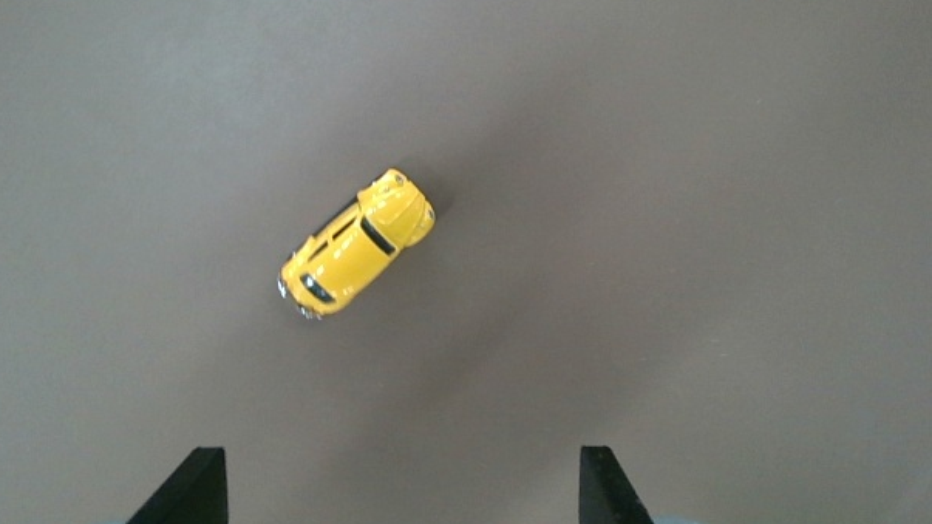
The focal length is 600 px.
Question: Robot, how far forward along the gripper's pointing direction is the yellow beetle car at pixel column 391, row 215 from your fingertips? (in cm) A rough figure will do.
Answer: Around 22 centimeters forward.

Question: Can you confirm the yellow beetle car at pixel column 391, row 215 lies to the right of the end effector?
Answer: no

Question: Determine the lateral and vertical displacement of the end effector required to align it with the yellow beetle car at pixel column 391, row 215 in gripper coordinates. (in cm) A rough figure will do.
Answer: It's 2 centimeters left and 5 centimeters up.

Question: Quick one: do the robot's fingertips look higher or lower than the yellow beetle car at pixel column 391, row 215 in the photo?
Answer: The robot's fingertips are lower in the photo.

